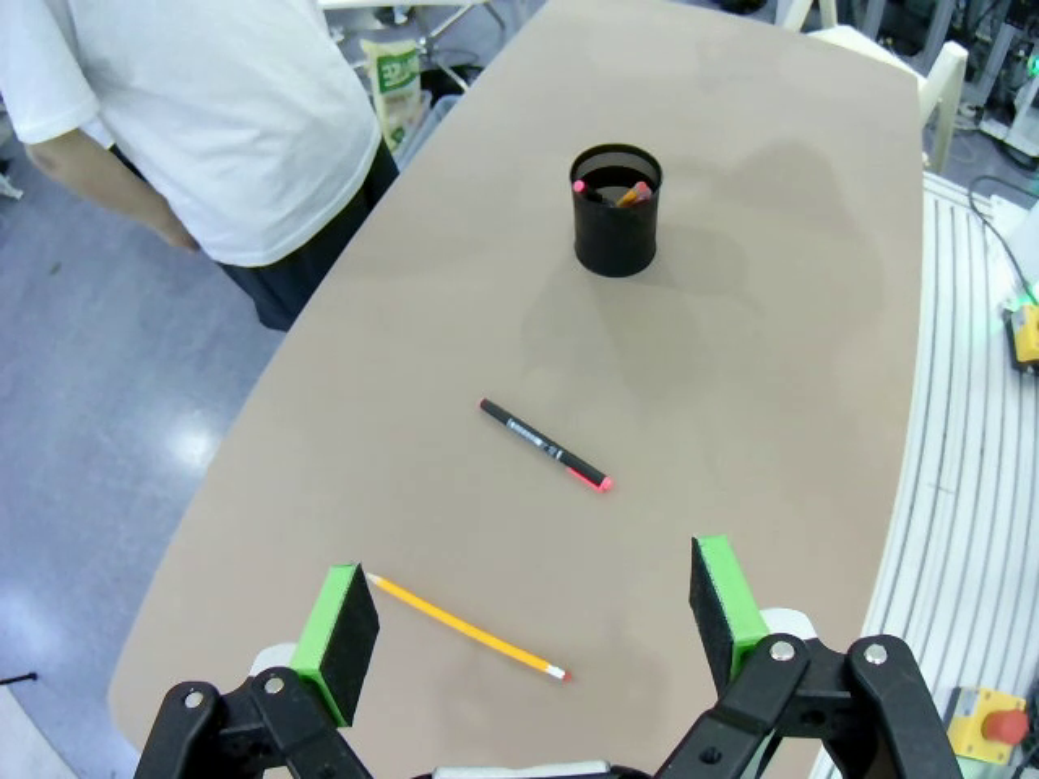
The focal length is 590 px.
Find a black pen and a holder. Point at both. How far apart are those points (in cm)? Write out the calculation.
Black pen: pixel (546, 443), depth: about 48.9 cm
Holder: pixel (617, 213), depth: about 48.1 cm
Gap in the image plane: about 20.5 cm
Depth gap = 48.9 - 48.1 = 0.8 cm
Distance = sqrt(gap in the image plane^2 + depth gap^2) = sqrt(20.5^2 + 0.8^2) = 20.5 cm
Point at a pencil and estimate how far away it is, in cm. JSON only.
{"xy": [466, 627], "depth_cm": 43.6}
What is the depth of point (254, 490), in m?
0.514
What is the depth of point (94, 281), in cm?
207.5
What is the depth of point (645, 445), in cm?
48.7
